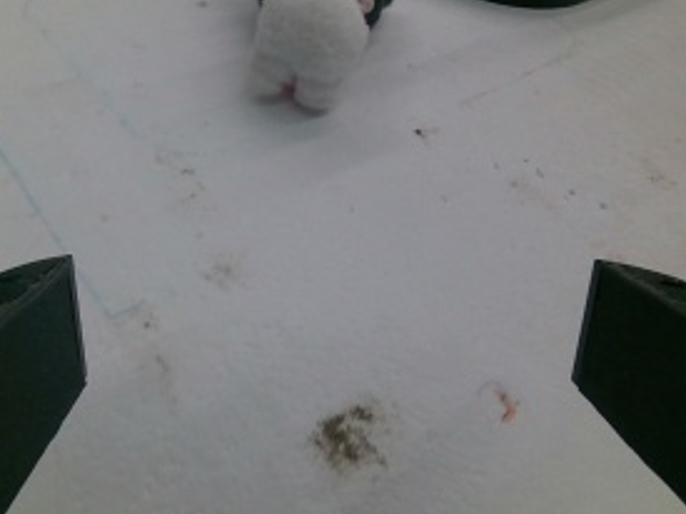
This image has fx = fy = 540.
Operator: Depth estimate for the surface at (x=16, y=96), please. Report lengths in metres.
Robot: ~0.237 m
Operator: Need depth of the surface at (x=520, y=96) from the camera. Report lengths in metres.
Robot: ~0.307 m
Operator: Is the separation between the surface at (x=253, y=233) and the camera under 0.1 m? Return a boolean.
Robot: false
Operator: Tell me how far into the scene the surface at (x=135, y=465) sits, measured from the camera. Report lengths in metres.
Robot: ~0.152 m
